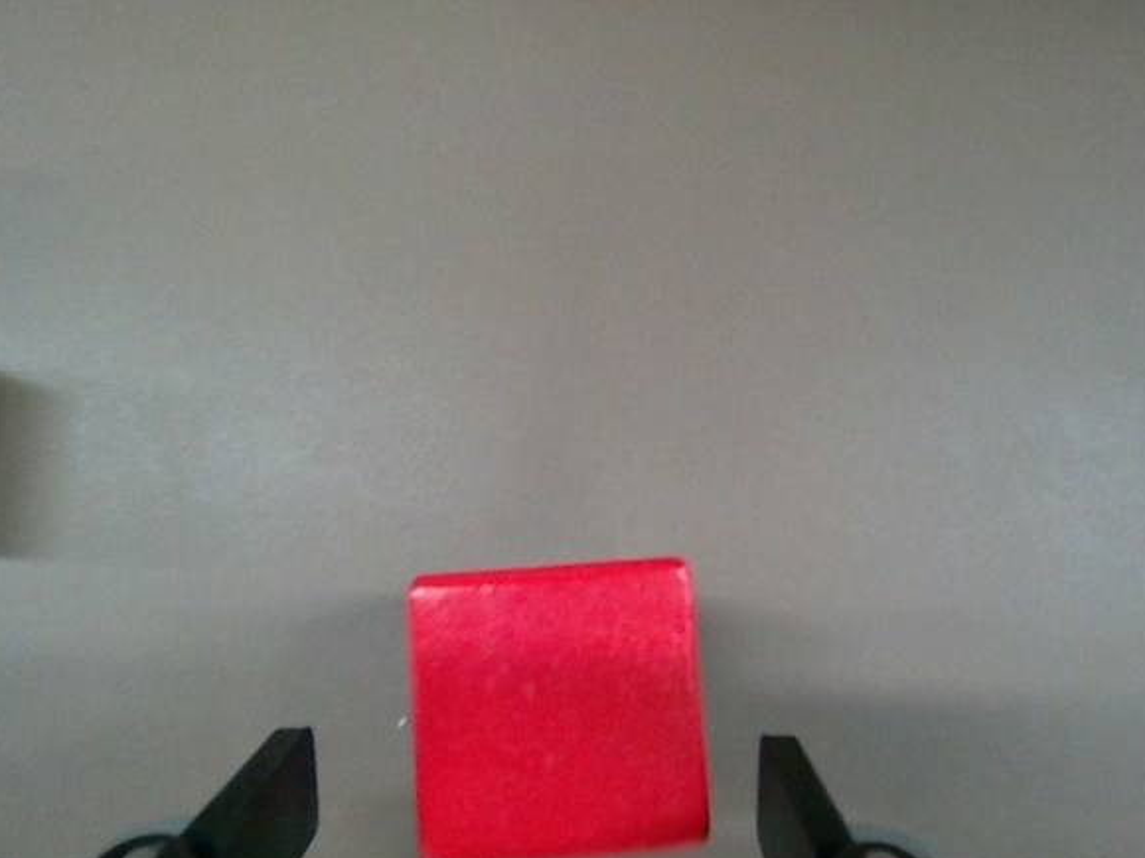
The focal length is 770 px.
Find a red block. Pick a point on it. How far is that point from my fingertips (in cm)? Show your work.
Where the fingertips would meet: at (544, 754), depth ≈ 16.4 cm
Red block: at (557, 711), depth ≈ 13.2 cm
Forward = object depth − fingertip depth = 13.2 − 16.4 = -3.2 cm
Right of the fingertips ≈ 0.4 cm
Down from the fingertips ≈ -1.9 cm
Straight-line distance = √(forward² + right² + down²) = √((-3.2)² + 0.4² + (-1.9)²) = 3.7 cm
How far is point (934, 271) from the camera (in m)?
0.25
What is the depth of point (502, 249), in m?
0.24
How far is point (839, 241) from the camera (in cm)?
24.5
